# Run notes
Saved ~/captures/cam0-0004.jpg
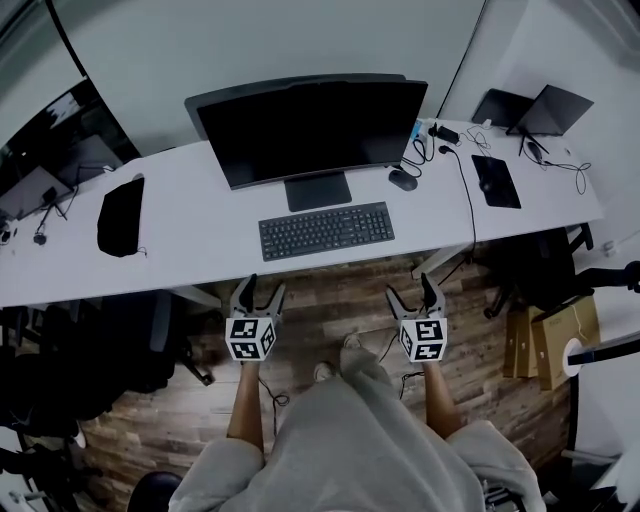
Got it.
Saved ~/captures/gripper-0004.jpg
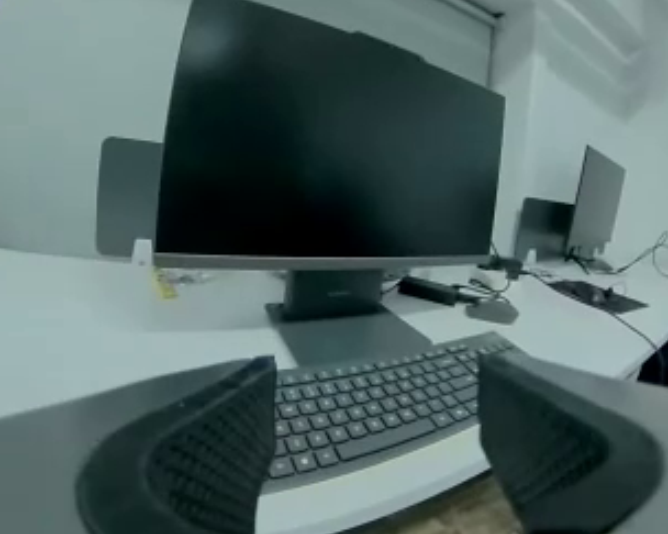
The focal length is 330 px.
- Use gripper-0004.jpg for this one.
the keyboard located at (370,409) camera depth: 33.6 cm
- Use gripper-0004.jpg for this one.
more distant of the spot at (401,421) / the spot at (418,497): the spot at (401,421)
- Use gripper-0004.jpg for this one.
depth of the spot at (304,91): 37.4 cm
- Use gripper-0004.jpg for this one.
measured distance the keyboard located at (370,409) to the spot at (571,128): 154.1 cm
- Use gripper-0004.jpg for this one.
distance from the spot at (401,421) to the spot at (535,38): 137.9 cm
